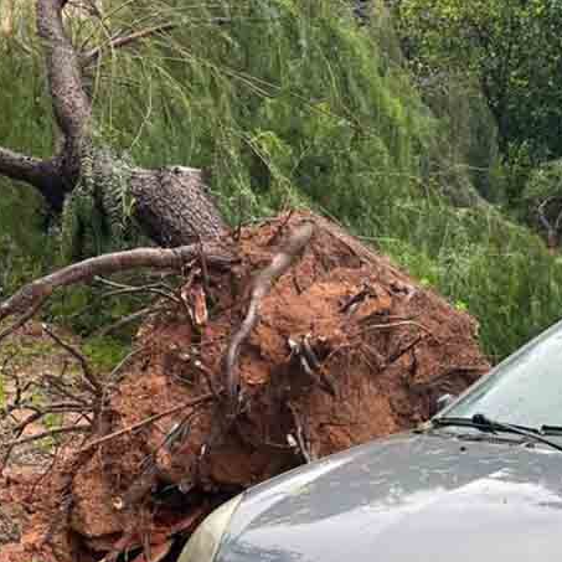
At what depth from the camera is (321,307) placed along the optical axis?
609 cm

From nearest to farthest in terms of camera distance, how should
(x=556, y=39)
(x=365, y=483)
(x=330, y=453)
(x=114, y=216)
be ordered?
1. (x=365, y=483)
2. (x=330, y=453)
3. (x=114, y=216)
4. (x=556, y=39)

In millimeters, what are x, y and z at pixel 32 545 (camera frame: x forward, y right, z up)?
(5736, -1020, -1091)

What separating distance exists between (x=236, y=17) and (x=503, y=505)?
24.5 feet

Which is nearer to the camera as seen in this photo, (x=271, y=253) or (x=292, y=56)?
(x=271, y=253)

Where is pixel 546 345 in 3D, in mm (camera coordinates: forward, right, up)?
(4702, 920, -223)

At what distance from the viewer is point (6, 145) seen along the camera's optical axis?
1079 cm

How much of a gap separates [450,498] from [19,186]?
790 cm

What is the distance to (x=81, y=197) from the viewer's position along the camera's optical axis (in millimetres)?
9099

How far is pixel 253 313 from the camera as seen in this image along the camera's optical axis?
5.88 meters

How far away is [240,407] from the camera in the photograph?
5734mm

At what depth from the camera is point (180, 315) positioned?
6.42 meters

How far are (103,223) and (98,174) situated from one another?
42cm

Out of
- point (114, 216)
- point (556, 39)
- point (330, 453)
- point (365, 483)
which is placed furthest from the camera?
point (556, 39)

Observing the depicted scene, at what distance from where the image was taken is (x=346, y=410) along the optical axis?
5922 mm

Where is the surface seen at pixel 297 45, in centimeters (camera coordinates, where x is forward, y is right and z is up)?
(1065, 13, 182)

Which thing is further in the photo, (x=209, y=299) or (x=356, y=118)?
(x=356, y=118)

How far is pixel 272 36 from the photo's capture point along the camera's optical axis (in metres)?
10.5

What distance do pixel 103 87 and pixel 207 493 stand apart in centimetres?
481

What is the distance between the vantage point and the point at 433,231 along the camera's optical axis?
10374mm

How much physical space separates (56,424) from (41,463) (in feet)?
2.26

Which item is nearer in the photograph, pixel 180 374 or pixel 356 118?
pixel 180 374

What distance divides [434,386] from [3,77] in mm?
5814
